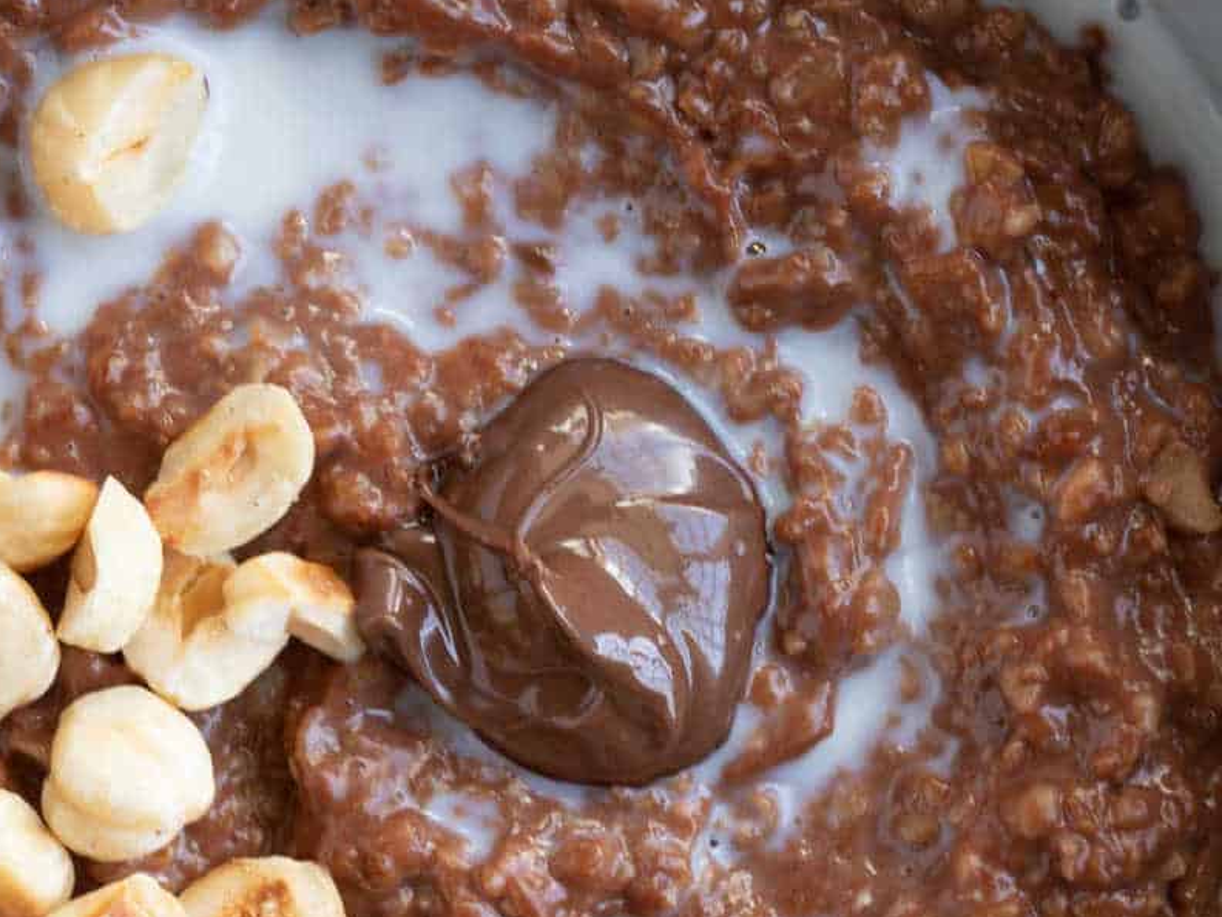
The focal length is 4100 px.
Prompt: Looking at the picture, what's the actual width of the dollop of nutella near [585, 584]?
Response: 3.2 cm

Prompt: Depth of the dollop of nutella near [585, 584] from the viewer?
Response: 33.2 cm

